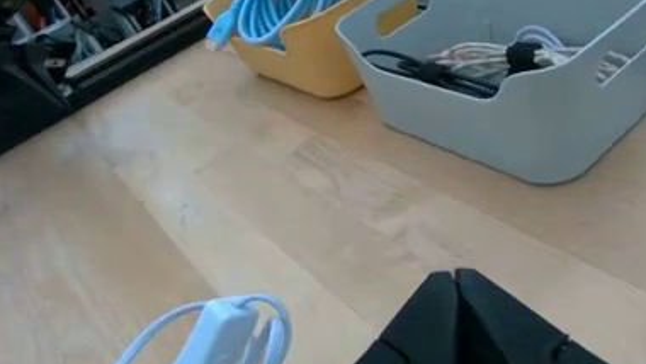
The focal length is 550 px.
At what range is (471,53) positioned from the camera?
38.4 cm

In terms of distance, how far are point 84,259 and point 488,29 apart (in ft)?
1.194

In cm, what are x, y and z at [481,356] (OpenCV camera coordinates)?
(2.3, 2.5, 7.7)

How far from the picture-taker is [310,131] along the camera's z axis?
0.463 m

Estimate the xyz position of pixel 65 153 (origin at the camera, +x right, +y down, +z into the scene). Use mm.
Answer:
(-269, -29, 623)

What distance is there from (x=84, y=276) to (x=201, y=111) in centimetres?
21.9

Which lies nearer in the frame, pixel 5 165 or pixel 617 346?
pixel 617 346

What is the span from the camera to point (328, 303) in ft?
1.000

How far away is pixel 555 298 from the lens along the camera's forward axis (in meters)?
0.249

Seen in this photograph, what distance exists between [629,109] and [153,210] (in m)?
0.354

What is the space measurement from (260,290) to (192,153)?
0.213 meters

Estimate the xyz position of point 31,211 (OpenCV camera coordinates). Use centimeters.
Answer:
(-26.3, 2.8, 53.9)

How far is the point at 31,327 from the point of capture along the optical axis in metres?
0.395

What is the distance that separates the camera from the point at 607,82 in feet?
0.905

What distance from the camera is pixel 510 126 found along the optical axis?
284 millimetres

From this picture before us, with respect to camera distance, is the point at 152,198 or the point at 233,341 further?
the point at 152,198

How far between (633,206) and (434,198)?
115 mm

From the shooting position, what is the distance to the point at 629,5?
319mm

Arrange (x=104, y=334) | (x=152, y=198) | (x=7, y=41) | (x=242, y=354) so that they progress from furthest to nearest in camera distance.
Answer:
(x=7, y=41) → (x=152, y=198) → (x=104, y=334) → (x=242, y=354)

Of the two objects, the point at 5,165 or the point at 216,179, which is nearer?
the point at 216,179

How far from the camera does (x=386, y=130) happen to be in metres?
0.421

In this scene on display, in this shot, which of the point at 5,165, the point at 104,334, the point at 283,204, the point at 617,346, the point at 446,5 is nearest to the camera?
the point at 617,346

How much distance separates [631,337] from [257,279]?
21.2 cm
